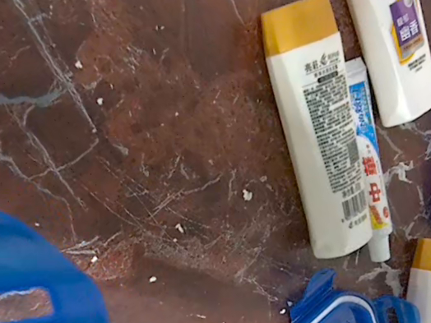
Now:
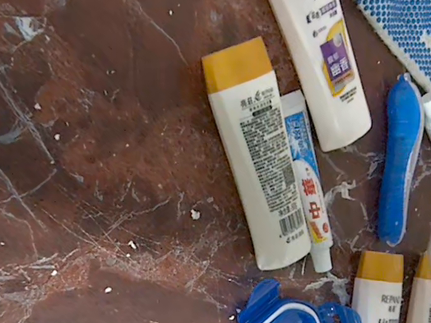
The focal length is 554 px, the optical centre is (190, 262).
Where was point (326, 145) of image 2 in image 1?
[387, 120]
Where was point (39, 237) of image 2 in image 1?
[77, 217]
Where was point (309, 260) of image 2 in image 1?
[367, 249]
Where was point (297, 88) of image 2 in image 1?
[358, 55]
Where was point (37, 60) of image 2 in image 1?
[79, 9]
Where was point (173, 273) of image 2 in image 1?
[222, 261]
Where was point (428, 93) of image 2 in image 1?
out of view
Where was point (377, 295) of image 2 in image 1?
out of view
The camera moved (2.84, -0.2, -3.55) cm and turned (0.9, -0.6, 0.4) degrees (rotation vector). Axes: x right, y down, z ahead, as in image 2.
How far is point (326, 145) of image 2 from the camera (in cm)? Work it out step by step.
Match in image 1: (387, 120)
Lens distortion: small, but non-square pixels can throw off triangulation
Depth by eye: about 34.4 cm
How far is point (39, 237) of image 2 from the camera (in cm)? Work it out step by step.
Match in image 1: (77, 217)
Lens distortion: small
Corrected for the turn = (77, 217) rotated by (-0.9, 0.6, -0.4) degrees = (83, 227)
Parallax in x = 83 - 39 = 44 px
Pixels from centre = 83 - 190 = -107 px
Depth = (focal length * move right - pixels from centre * move ahead) / parallax = (554 * 2.84 - (-107) * (-3.55)) / 44 = (1573.36 - 379.85) / 44 = 1193.51 / 44 = 27.1 cm
